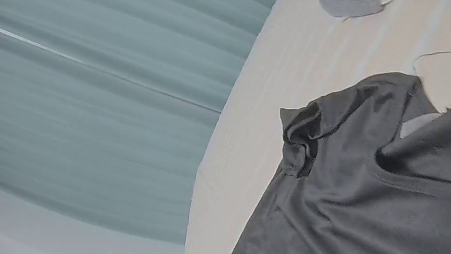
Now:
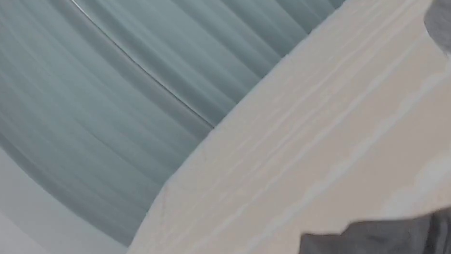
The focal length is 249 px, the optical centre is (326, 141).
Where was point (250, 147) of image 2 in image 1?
[257, 104]
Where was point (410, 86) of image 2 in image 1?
[323, 37]
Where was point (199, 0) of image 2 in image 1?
[172, 13]
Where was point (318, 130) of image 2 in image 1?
[289, 75]
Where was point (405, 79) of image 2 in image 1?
[321, 33]
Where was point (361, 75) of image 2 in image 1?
[304, 37]
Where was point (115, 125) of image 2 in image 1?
[139, 143]
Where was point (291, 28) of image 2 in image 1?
[257, 9]
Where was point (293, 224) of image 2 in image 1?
hidden
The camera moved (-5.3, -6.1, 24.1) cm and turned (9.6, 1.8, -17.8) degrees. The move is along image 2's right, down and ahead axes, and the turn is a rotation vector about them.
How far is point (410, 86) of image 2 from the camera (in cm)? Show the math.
Same point in image 1: (323, 37)
Lens distortion: small
With the camera's turn undone = (323, 37) rotated by (-9.6, -1.8, 17.8) degrees = (340, 85)
Parallax in x = 340 - 410 = -70 px
Pixels from centre = 340 - 326 = 14 px
Depth = (focal length * move right - pixels from centre * move ahead) / parallax = (249 * (-5.3) - 14 * 24.1) / (-70) = (-1319.7 - 337.4) / (-70) = -1657.1 / (-70) = 23.7 cm
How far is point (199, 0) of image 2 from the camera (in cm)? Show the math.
Same point in image 1: (172, 13)
Lens distortion: too large to triangulate
Depth by eye ~ 111.6 cm
